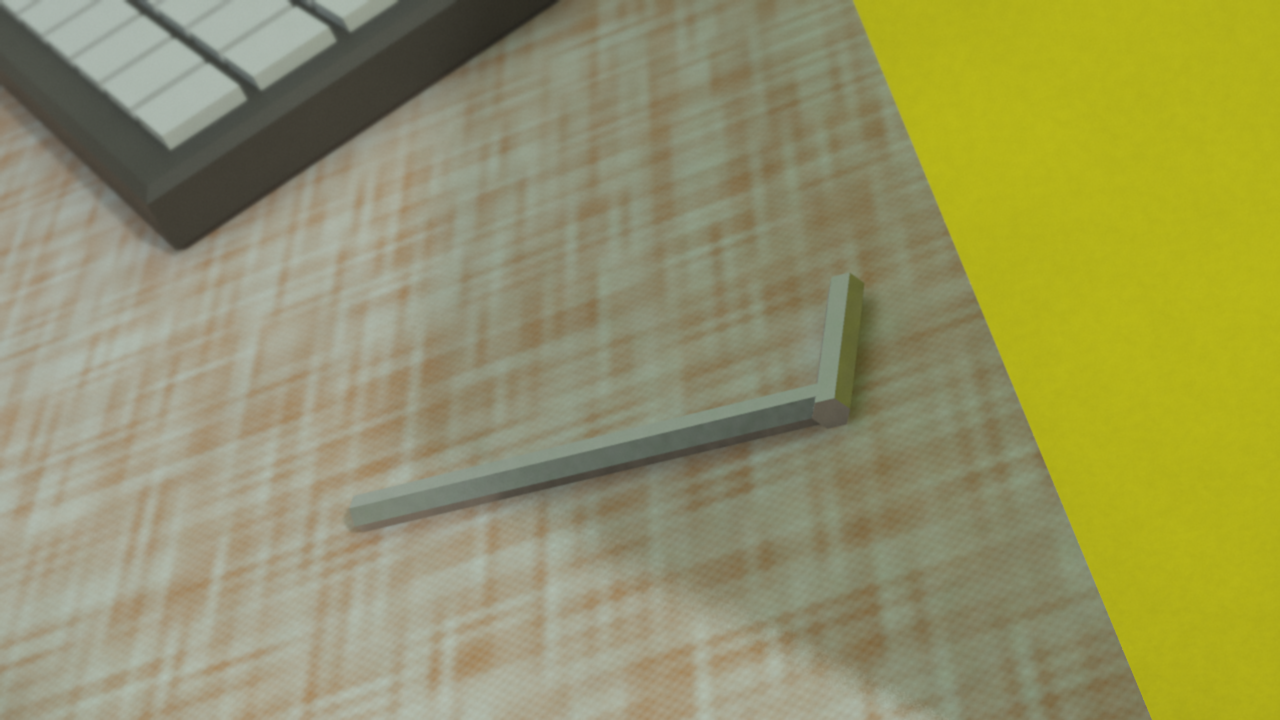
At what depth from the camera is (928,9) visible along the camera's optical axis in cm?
19.6

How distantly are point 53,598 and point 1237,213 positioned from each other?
0.217m

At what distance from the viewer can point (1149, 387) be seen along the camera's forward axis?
21.7 cm

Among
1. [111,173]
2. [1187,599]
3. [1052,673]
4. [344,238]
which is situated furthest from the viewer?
[111,173]

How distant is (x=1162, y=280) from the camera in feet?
0.691

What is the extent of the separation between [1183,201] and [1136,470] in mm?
27

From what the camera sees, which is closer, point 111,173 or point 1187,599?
point 1187,599

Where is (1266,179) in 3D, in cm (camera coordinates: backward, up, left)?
(-20.5, 1.4, -5.0)

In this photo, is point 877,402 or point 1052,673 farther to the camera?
point 877,402

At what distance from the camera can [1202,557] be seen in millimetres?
228

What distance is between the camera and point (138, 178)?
440mm

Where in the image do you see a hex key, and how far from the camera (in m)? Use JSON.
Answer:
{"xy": [644, 439], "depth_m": 0.336}

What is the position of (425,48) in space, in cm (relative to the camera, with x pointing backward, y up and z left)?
(-45.0, 5.5, 3.8)

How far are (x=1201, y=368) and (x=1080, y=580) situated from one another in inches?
2.99

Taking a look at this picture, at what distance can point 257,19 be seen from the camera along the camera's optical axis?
466 mm

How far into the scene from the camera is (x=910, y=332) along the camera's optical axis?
338mm

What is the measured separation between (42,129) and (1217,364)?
1.128ft

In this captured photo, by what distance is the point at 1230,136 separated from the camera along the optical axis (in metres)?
0.203
